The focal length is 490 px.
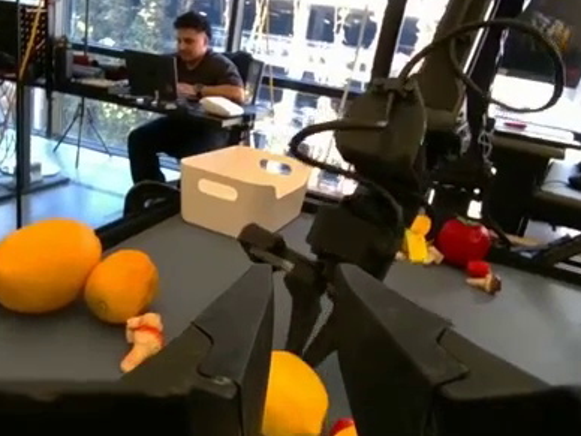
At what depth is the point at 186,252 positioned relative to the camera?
0.570m

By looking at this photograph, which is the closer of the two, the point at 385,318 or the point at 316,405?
the point at 385,318

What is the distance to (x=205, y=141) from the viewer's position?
2.599m

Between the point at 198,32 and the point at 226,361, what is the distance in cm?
283.8

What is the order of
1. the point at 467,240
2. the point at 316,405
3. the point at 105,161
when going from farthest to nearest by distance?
1. the point at 105,161
2. the point at 467,240
3. the point at 316,405

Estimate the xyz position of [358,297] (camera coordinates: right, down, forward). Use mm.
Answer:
(12, 14, 88)

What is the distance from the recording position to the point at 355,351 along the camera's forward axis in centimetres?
9.0

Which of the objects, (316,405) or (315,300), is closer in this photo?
(316,405)

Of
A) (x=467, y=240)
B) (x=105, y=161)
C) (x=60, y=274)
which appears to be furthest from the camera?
(x=105, y=161)

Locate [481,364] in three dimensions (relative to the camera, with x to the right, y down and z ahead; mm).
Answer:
(25, 19, 65)

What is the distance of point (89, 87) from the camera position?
86.89 inches

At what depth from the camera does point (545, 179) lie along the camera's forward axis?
40.46 inches

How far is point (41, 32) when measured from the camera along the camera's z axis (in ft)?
6.774

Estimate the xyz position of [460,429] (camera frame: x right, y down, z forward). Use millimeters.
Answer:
(18, 22, 52)

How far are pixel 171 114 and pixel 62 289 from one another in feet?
6.226

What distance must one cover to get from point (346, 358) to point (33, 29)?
94.07 inches

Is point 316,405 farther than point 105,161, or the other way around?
point 105,161

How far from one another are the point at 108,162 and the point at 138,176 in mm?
974

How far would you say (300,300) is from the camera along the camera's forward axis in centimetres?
38.5

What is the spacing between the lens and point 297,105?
3448mm

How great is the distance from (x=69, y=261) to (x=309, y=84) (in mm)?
3186

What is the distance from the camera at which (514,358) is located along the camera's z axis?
482 millimetres

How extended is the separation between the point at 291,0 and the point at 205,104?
145.5 cm
